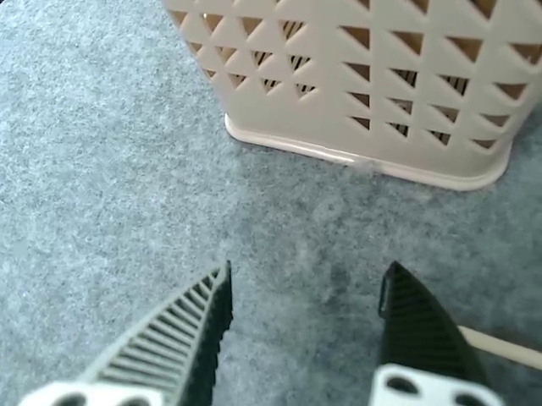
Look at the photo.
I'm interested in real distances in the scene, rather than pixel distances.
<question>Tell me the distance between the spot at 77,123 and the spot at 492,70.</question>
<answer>Approximately 240 mm</answer>
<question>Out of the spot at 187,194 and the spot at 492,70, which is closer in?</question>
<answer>The spot at 492,70</answer>
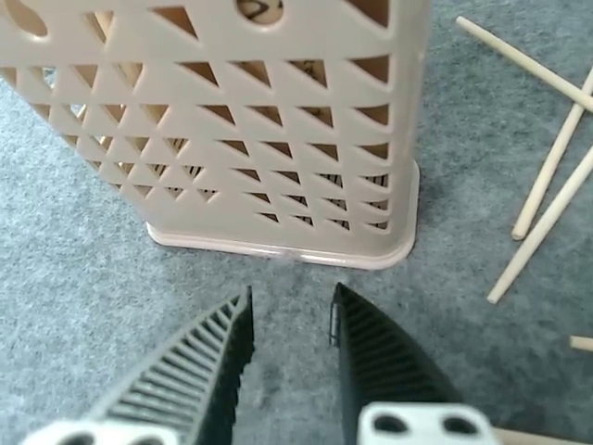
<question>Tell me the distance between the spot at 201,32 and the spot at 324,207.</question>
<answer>Approximately 80 mm</answer>
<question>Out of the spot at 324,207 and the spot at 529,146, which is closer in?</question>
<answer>The spot at 324,207</answer>
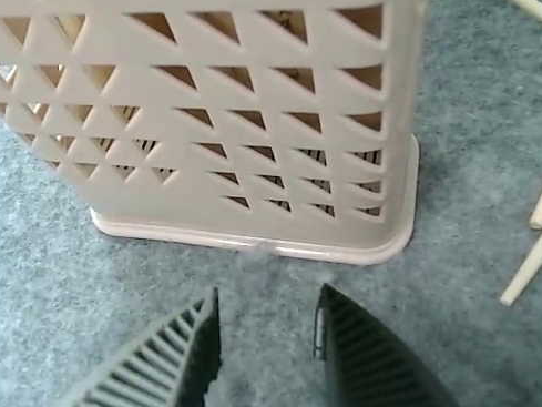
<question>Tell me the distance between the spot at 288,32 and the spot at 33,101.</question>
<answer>Approximately 87 mm</answer>
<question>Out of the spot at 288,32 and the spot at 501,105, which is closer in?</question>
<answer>The spot at 288,32</answer>
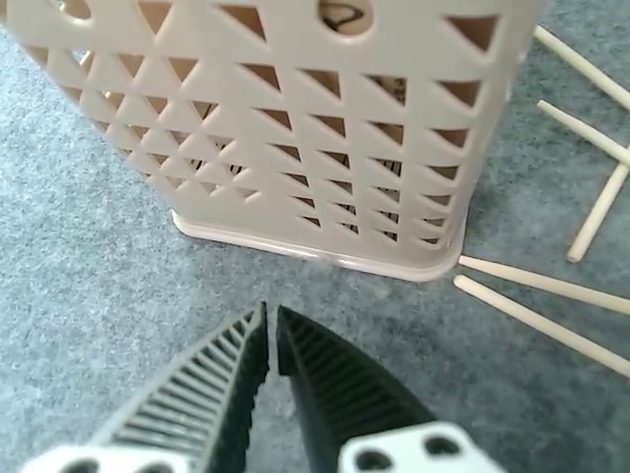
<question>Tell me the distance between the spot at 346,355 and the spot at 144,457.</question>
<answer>Approximately 48 mm</answer>
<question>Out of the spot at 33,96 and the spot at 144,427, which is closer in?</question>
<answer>The spot at 144,427</answer>
